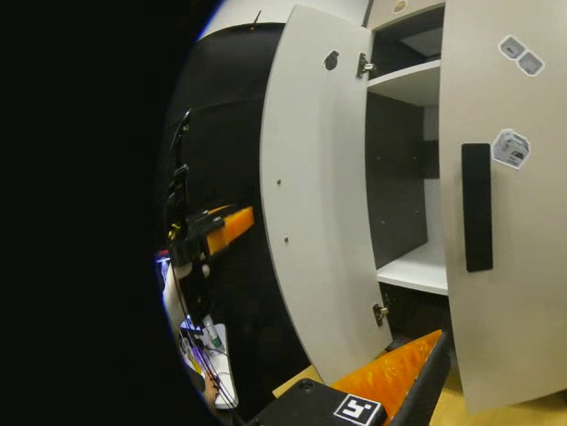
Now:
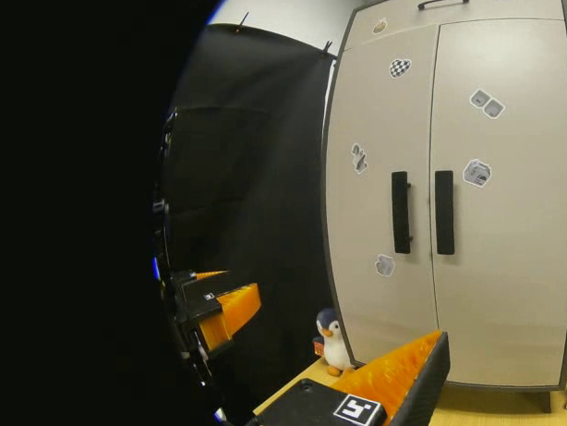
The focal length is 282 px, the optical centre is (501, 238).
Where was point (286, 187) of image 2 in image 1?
hidden
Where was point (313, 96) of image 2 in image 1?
hidden
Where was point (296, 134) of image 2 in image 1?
hidden
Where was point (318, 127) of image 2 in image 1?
hidden
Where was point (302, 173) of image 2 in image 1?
hidden
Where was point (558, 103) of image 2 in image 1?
out of view
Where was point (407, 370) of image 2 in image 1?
on the gripper
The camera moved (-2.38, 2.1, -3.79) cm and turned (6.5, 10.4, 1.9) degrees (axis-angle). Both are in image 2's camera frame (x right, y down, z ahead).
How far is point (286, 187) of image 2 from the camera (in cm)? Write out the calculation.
In image 1: hidden, so can't triangulate
Depth ≈ 80.9 cm
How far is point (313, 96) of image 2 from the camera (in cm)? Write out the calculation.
In image 1: hidden, so can't triangulate
Depth ≈ 81.9 cm
